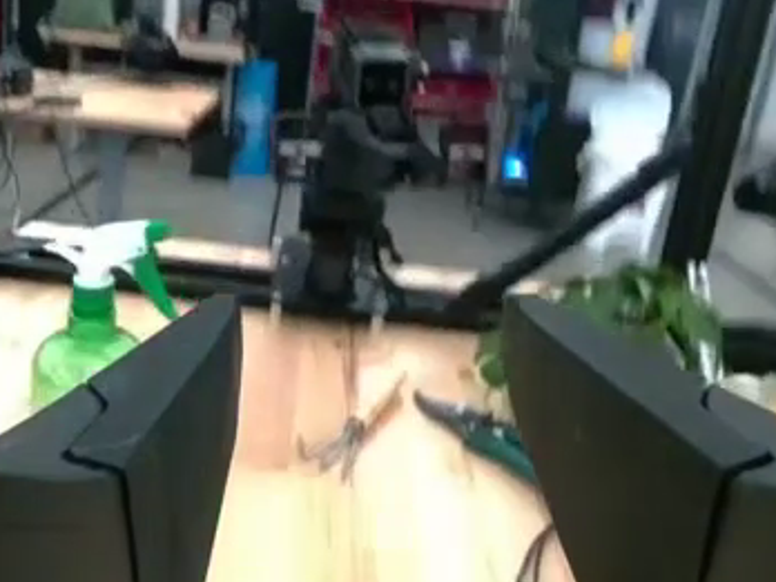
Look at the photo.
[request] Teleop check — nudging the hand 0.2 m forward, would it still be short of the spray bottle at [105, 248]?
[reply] yes
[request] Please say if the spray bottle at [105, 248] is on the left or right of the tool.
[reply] left
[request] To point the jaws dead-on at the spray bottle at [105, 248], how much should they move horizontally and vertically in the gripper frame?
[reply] 0.155 m left, then 0.143 m down
